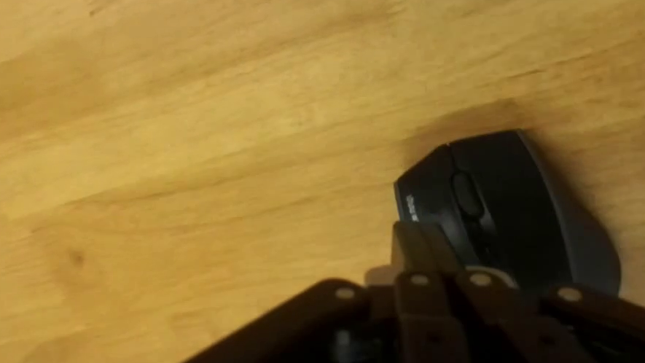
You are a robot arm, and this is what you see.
(1) Is the gap between the camera and the mouse at (508, 198) smaller than 0.4 m?
Solution: Yes.
(2) which is deeper the surface at (355, 263) or the surface at (105, 286)
Solution: The surface at (105, 286).
(3) how far away is the mouse at (508, 198) from the surface at (105, 286)
A rough figure will do.
Solution: 0.23 m.
(4) Which is nearer to the camera, would you say: the surface at (573, 310) or the surface at (170, 351)?
Solution: The surface at (573, 310).
(5) Depth comparison between the surface at (599, 344) and the surface at (284, 22): which is farther?
Solution: The surface at (284, 22).
(6) Say whether the surface at (286, 33) is located less than 0.1 m from the camera that shot this.
Solution: No.
(7) If you stretched a string from the surface at (284, 22) straight to the surface at (573, 310), how long would it be? A rough figure will do.
Solution: 0.16 m.
(8) Estimate the real-world distance between the surface at (599, 344) and the surface at (286, 33). A rough figure will do.
Solution: 0.17 m.
